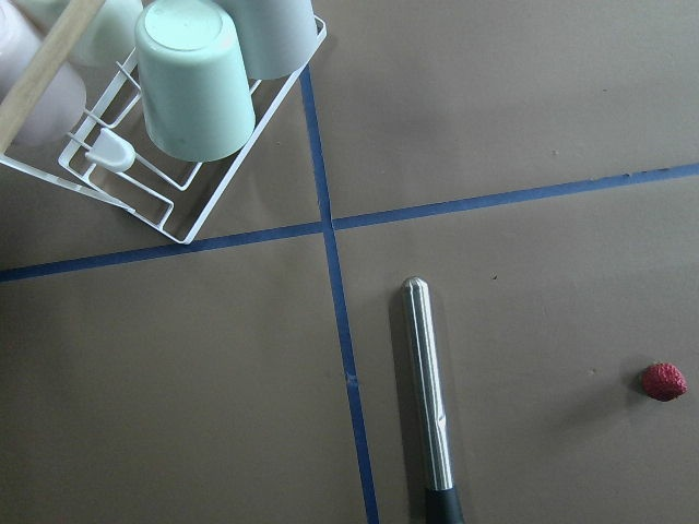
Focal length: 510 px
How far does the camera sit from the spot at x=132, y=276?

43.6 centimeters.

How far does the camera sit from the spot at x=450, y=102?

44.2 centimeters.

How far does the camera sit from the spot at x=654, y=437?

42.8 centimeters.

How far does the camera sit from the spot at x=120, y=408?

43.0 centimeters.

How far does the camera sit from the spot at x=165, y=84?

29.6 centimeters.

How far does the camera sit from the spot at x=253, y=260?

43.6 centimeters.

